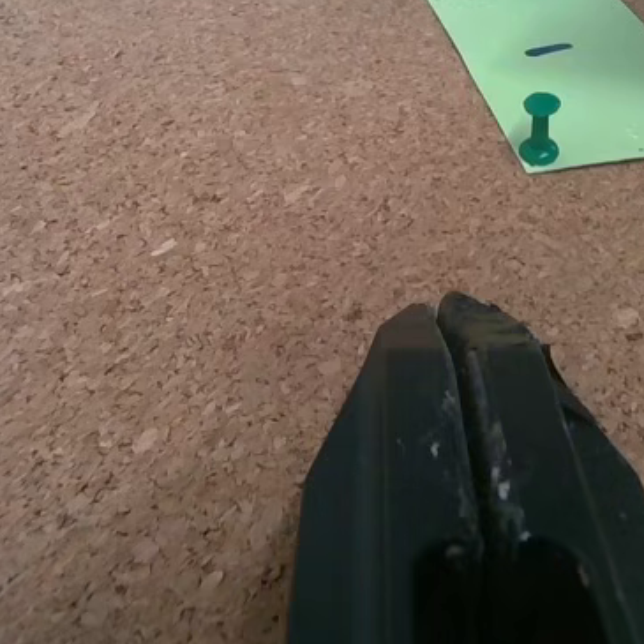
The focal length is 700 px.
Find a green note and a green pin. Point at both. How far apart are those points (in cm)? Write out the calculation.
Green note: pixel (634, 104), depth ≈ 15.1 cm
Green pin: pixel (539, 149), depth ≈ 13.7 cm
Difference in the image plane ≈ 2.7 cm
Depth difference = 15.1 - 13.7 = 1.4 cm
Straight-line distance = √(difference in the image plane² + depth difference²) = √(2.7² + 1.4²) = 3.0 cm
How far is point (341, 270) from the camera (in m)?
0.117
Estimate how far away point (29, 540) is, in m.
0.086
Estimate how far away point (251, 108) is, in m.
0.145
